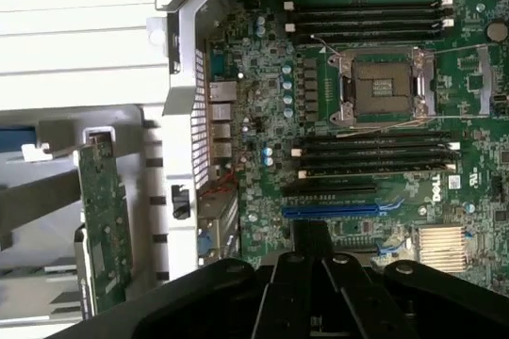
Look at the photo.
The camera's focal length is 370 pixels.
is the CPU socket thinner than 20 cm across
Answer: Yes.
Range to the green motherboard at pixel (377, 121) in centimeters? Leave out the unit.
Answer: 35.5
